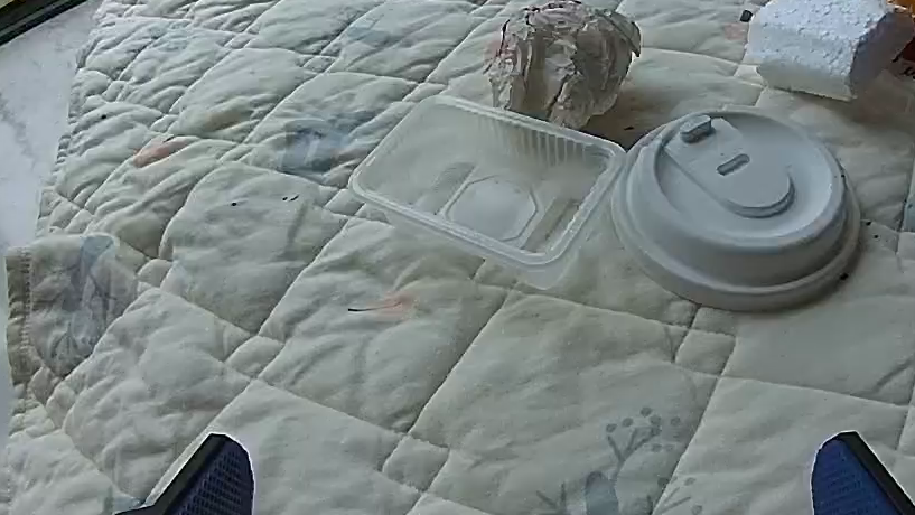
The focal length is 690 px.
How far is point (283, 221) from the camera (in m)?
0.264
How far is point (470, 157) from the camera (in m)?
0.276
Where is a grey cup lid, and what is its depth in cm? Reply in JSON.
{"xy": [736, 208], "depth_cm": 22.4}
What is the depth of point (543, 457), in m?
0.190
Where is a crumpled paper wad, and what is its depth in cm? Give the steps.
Position in the image: (562, 52)
Edge pixels: (498, 41), (623, 81)
Size in pixels = sqrt((623 - 498)**2 + (81 - 41)**2) = 131 px
Physical size ~ 5.3 cm
Depth = focal length * physical size / size in pixels = 690 * 5.3 / 131 = 27.9 cm
